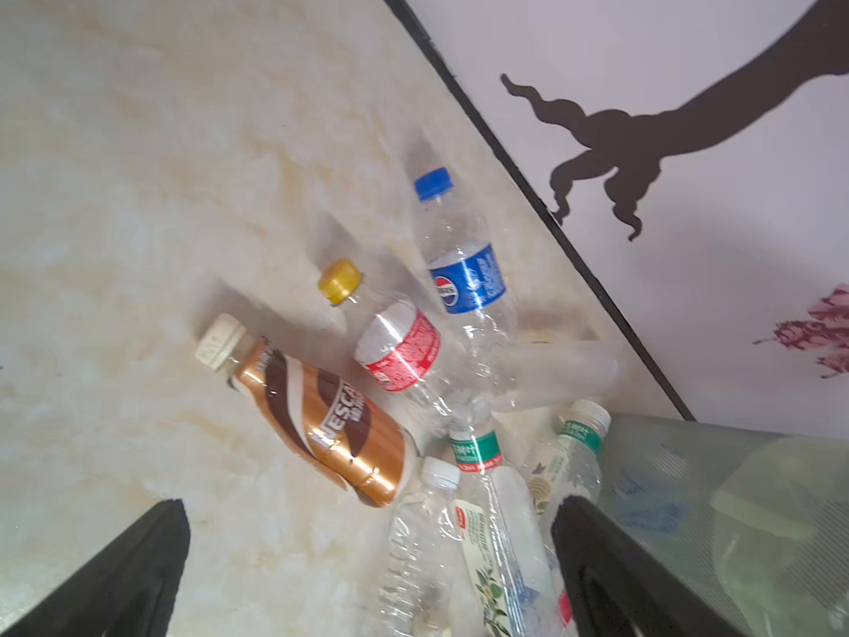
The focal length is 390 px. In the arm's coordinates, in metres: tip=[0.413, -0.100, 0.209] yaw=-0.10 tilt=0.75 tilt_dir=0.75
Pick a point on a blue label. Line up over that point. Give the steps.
Blue label: at (469, 281)
Where the gripper would land: (207, 402)
Offset right in the image: about 0.192 m
Offset up in the image: about 0.082 m
Image right, in the arm's axes = (cos(yaw), sin(yaw)) = (cos(-0.10), sin(-0.10)) = (0.995, -0.100)
Image up, in the arm's axes = (-sin(yaw), cos(yaw)) = (0.100, 0.995)
Move = offset right * image right + offset up * image up = 0.192 * (0.995, -0.100) + 0.082 * (0.100, 0.995) = (0.199, 0.062) m
New position = tip + move = (0.413, -0.100) + (0.199, 0.062) = (0.612, -0.038) m
Distance to move = sqrt(0.199^2 + 0.062^2) = 0.208 m
Lined up already (within 0.02 m)? 0.208 >= 0.02, so no
